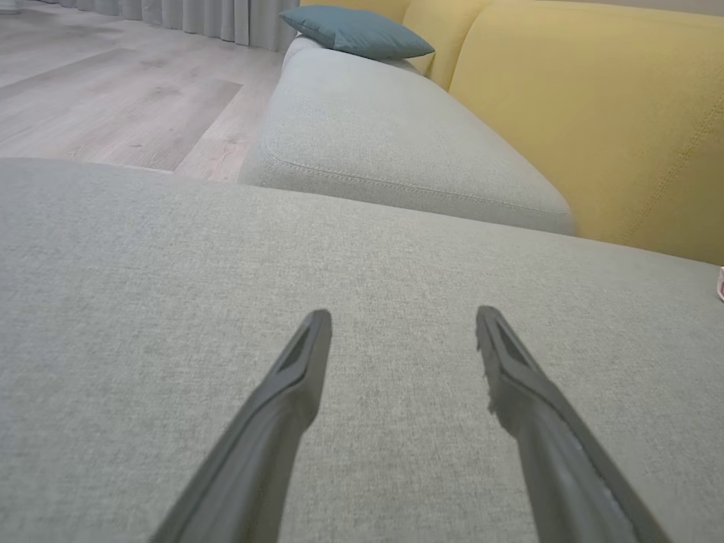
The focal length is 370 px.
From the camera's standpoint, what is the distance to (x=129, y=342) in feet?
0.59

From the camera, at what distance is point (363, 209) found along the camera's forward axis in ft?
1.17

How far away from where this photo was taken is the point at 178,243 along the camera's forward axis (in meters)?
0.25

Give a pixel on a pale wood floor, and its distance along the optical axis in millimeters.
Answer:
[70, 90], 1493 millimeters

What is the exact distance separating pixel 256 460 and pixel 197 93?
2.06 meters

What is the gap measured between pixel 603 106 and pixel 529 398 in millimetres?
771

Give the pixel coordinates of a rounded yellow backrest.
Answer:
(635, 113)

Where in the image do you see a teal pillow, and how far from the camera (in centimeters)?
[356, 31], 141.3 centimeters

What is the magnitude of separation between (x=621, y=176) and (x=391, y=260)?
0.53 m

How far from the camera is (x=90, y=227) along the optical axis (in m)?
0.25

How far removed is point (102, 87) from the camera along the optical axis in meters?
1.59

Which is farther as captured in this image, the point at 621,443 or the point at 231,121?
the point at 231,121

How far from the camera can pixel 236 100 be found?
72.24 inches

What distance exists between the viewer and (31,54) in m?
1.77

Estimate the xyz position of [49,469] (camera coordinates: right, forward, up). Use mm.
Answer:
(-109, 132, -69)

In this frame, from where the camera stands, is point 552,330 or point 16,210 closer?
point 552,330

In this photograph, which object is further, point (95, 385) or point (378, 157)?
point (378, 157)

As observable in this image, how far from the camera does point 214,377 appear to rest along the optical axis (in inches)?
6.71

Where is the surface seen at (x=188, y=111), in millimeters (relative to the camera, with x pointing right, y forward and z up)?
(-693, 1575, 646)

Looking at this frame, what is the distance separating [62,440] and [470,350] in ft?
0.61
